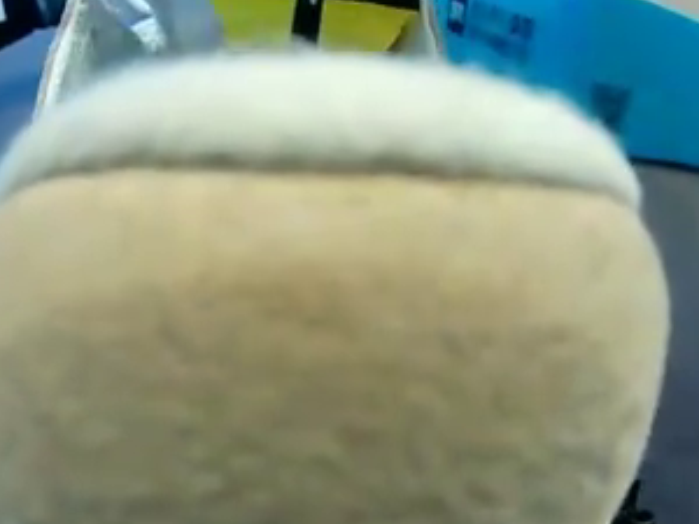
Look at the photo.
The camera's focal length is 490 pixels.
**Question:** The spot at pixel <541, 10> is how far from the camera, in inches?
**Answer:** The camera is 14.3 inches from the spot at pixel <541, 10>.

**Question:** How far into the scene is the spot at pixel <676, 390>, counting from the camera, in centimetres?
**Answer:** Its depth is about 16.8 centimetres.

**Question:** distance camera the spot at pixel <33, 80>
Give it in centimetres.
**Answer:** Maybe 42.0 centimetres.

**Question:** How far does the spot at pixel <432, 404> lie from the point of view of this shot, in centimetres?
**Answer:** Roughly 3.9 centimetres.

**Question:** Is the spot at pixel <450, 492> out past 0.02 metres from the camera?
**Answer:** yes

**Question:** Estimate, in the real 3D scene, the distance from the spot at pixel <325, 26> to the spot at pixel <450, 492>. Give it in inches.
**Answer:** roughly 3.7 inches

